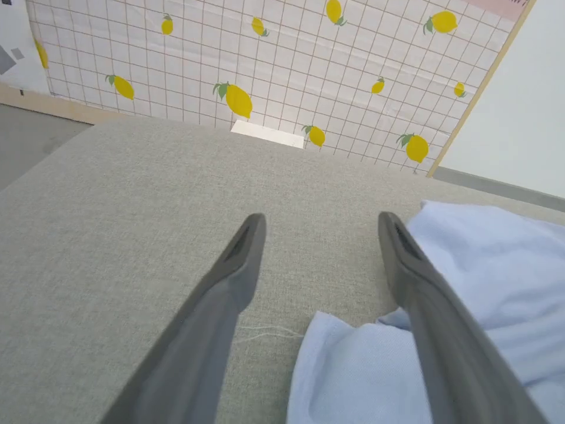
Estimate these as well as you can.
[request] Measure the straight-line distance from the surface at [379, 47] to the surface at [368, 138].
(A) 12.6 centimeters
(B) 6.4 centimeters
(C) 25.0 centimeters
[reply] (C) 25.0 centimeters
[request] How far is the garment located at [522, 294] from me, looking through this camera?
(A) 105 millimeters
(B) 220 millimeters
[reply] (B) 220 millimeters
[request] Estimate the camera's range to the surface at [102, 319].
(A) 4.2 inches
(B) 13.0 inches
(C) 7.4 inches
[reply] (C) 7.4 inches
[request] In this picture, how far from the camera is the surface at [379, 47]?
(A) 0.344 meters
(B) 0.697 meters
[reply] (B) 0.697 meters
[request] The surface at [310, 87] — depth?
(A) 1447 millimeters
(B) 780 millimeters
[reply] (B) 780 millimeters
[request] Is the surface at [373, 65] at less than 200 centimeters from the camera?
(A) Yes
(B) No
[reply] (A) Yes
